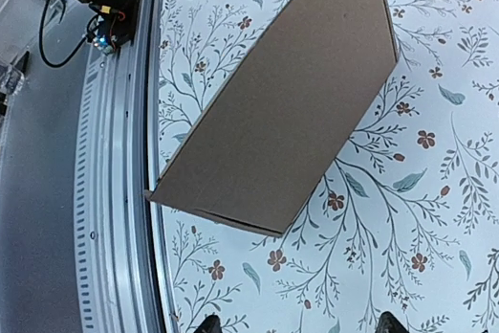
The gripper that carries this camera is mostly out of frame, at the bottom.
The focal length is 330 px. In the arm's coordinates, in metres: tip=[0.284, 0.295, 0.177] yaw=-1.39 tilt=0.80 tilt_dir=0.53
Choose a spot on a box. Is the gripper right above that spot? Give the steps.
Box: pixel (246, 170)
Where the gripper would land: (368, 285)
Gap right in the image: about -0.057 m
Gap up in the image: about 0.077 m
Image right, in the arm's axes = (cos(yaw), sin(yaw)) = (cos(-1.39), sin(-1.39)) = (0.180, -0.984)
Image up, in the arm's axes = (-sin(yaw), cos(yaw)) = (0.984, 0.180)
Move = gap right * image right + gap up * image up = -0.057 * (0.180, -0.984) + 0.077 * (0.984, 0.180) = (0.066, 0.070) m
Target = tip + move = (0.284, 0.295) + (0.066, 0.070) = (0.350, 0.365) m
Length of the move = sqrt(0.066^2 + 0.070^2) = 0.096 m
Lined up (within 0.02 m)? 0.096 >= 0.02, so no
